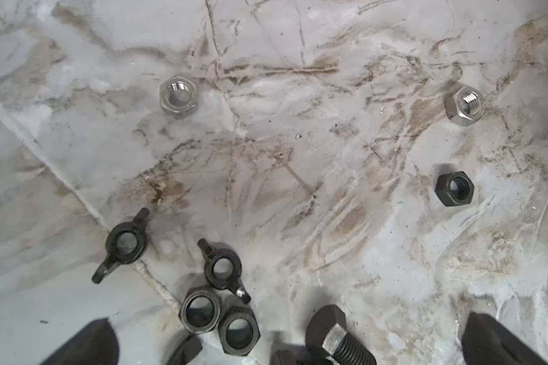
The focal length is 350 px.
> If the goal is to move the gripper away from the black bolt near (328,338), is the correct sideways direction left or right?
left
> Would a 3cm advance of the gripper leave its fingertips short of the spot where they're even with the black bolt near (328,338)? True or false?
true
